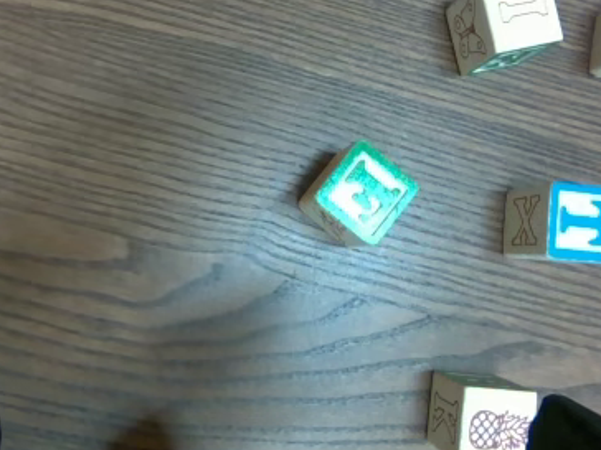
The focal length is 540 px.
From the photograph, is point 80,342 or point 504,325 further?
point 504,325

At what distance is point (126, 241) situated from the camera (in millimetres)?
216

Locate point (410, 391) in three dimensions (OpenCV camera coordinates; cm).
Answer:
(4.7, 7.2, 23.7)

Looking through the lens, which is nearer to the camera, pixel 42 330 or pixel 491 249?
pixel 42 330

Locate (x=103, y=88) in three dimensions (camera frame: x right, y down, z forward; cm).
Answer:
(-8.3, -5.7, 21.8)

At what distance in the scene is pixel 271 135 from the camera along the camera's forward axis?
23.1 cm

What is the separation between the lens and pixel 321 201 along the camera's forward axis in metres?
0.203

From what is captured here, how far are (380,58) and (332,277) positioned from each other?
0.327 feet

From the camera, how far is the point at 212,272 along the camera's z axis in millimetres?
223

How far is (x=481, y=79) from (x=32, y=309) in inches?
8.63

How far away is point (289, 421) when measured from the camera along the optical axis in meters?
0.225

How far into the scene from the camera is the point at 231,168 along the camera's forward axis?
227mm

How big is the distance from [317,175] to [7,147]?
0.130 metres

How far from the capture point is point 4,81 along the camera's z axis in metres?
0.210

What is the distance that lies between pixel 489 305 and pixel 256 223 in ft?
0.361

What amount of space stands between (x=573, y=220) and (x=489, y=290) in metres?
0.046

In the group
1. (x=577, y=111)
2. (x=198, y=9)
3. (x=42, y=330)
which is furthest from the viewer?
(x=577, y=111)

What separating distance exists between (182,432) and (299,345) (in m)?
0.061

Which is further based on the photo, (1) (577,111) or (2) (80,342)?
(1) (577,111)

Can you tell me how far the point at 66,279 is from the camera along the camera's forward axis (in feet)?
0.690

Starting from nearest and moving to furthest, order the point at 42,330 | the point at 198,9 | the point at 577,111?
the point at 42,330, the point at 198,9, the point at 577,111

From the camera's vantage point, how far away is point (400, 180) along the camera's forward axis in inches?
8.22

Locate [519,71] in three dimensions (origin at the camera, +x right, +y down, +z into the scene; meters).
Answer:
(0.099, -0.070, 0.257)
